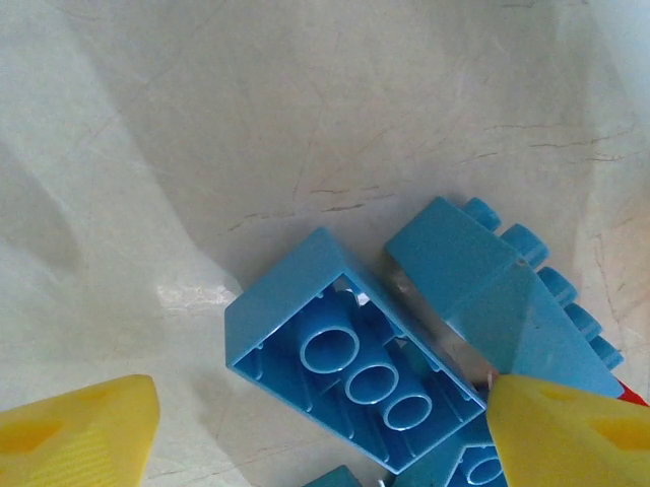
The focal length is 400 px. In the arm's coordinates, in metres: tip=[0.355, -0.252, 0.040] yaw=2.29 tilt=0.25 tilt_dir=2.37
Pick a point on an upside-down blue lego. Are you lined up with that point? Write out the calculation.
Upside-down blue lego: at (356, 370)
Where the gripper would land: (322, 395)
Offset right in the image ≈ 0.008 m
Offset up in the image ≈ 0.008 m
Image right, in the arm's axes = (cos(yaw), sin(yaw)) = (cos(2.29), sin(2.29)) = (-0.659, 0.752)
Image up, in the arm's axes = (-sin(yaw), cos(yaw)) = (-0.752, -0.659)
Move = offset right × image right + offset up × image up = 0.008 × (-0.659, 0.752) + 0.008 × (-0.752, -0.659) = (-0.011, 0.001) m
Target = tip + move = (0.355, -0.252) + (-0.011, 0.001) = (0.344, -0.251) m
Distance to move = √((-0.011)² + 0.001²) = 0.011 m
Lined up (within 0.02 m)? 0.011 < 0.02, so yes
